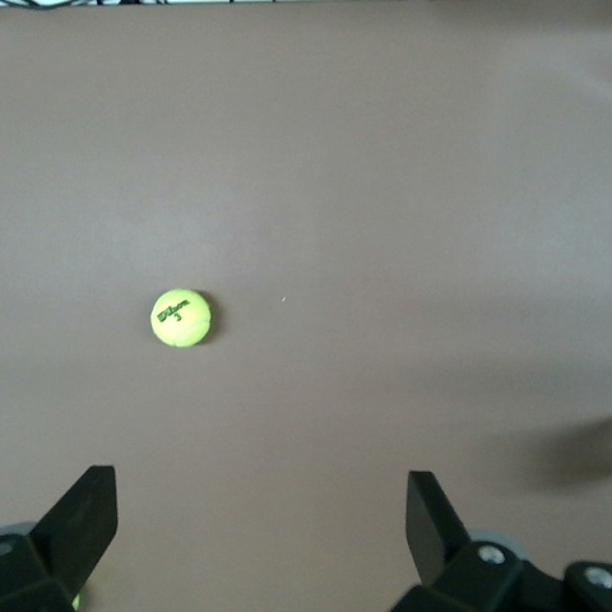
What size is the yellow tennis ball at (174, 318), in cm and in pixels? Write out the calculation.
Real size ≈ 6.7 cm
Endpoints: (151, 318), (209, 318)
Apparent size = 209 − 151 = 58 px
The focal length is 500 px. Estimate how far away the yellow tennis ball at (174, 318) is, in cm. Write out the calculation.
Depth = focal length × real size ÷ apparent size = 500 × 6.7 ÷ 58 = 57.8 cm
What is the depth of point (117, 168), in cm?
61.7
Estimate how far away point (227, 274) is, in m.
0.616
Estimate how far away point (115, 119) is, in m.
0.612
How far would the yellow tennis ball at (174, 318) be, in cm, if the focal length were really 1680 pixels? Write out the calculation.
Depth = focal length × real size ÷ apparent size = 1680 × 6.7 ÷ 58 = 194.1 cm
